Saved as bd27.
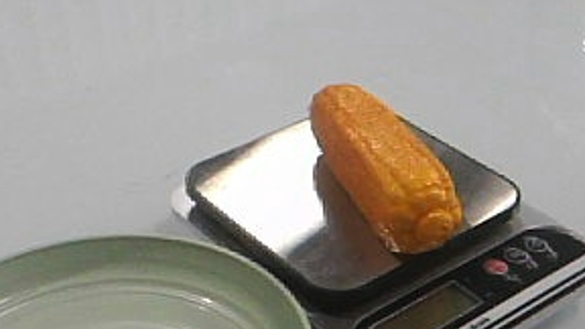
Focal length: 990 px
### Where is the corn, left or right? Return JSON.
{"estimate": "right"}

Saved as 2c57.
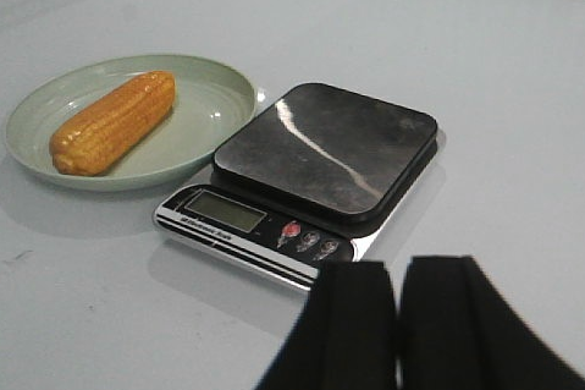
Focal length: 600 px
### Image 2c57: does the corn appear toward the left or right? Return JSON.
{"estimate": "left"}

